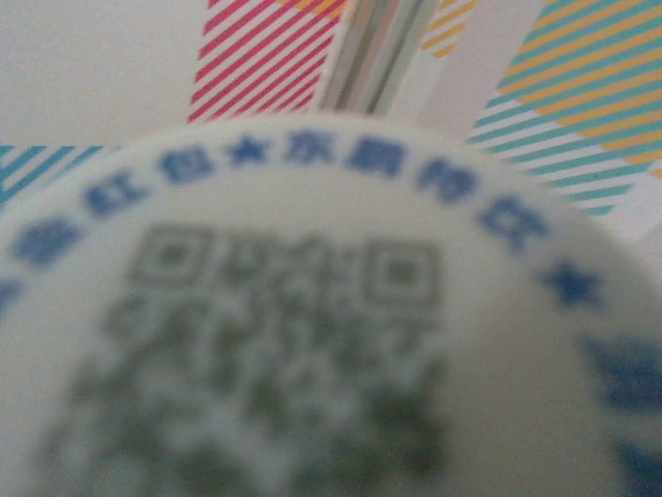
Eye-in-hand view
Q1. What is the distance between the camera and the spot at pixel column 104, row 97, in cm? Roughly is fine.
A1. 19

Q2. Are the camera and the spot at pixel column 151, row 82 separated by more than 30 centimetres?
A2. No

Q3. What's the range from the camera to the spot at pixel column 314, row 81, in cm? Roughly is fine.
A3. 27

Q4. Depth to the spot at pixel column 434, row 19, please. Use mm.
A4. 248

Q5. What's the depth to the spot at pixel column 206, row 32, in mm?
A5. 201

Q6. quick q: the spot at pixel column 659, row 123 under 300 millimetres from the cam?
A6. Yes

